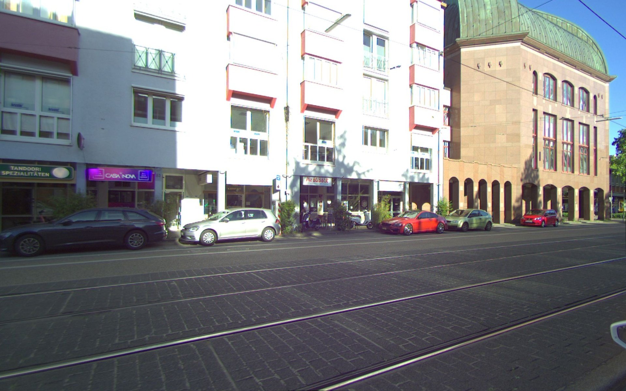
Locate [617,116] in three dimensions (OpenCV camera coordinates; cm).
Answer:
(2401, -627, 2555)

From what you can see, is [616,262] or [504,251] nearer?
[616,262]

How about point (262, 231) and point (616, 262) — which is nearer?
point (616, 262)

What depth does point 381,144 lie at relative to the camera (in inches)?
850

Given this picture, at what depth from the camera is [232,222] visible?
1341 centimetres

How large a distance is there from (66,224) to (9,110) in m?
5.29

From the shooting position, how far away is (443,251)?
9.86 m

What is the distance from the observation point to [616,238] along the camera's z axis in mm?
14116

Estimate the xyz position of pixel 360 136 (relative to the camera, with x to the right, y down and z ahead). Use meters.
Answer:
(2.83, -3.67, 20.08)

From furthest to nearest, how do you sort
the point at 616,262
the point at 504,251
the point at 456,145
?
1. the point at 456,145
2. the point at 504,251
3. the point at 616,262

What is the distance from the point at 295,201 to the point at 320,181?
2.05m

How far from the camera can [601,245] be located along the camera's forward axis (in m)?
11.9

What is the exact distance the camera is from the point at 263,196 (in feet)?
65.5

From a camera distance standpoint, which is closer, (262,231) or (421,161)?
(262,231)

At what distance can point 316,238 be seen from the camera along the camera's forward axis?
51.3 ft

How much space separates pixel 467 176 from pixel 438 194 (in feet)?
12.3

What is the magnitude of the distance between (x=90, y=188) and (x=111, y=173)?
3.13 meters

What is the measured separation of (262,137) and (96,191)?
27.7 feet

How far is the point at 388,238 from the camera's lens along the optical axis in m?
15.5

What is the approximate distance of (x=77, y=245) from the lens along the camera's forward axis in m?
10.7

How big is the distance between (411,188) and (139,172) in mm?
21631

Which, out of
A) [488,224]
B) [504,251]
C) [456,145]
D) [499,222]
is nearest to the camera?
[504,251]

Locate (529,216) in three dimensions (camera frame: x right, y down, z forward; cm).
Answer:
(1772, 148, 2652)
